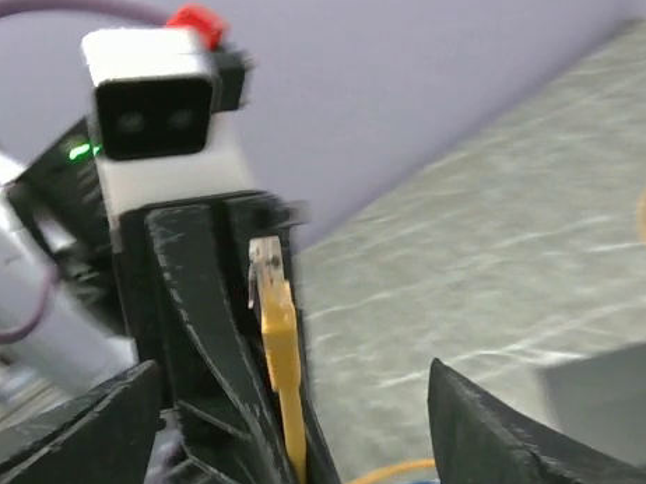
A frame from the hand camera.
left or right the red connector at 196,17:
left
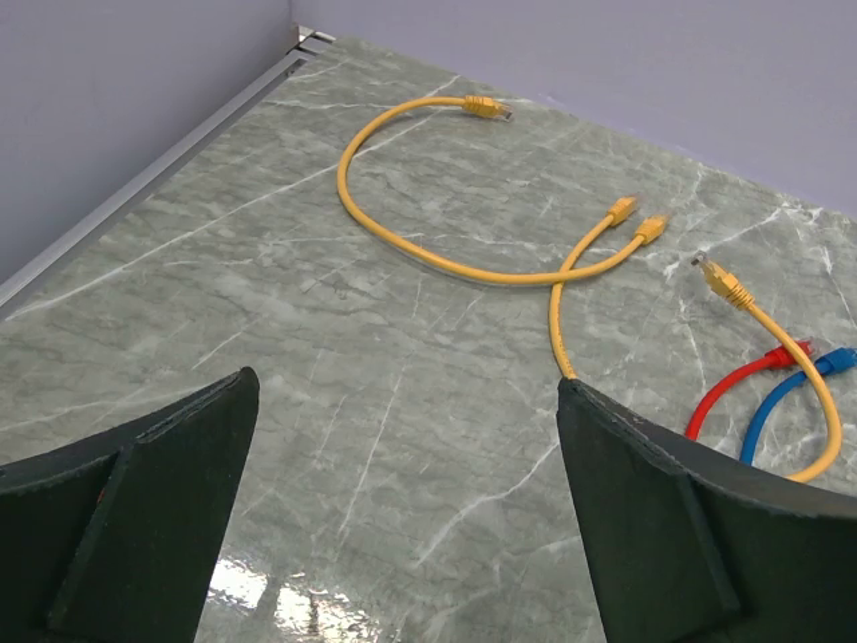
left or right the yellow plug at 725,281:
right
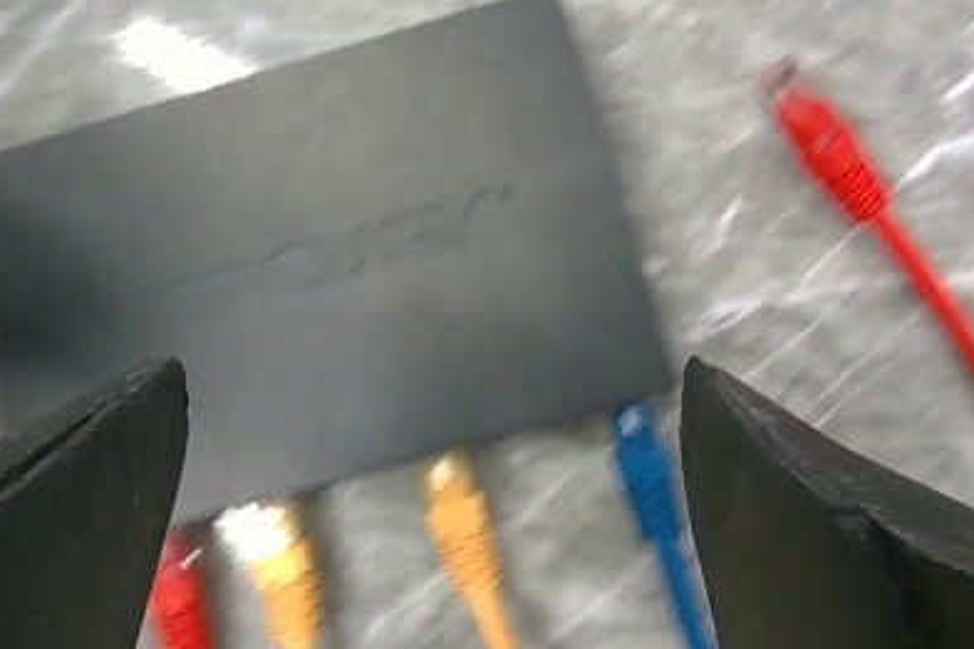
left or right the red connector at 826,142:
right
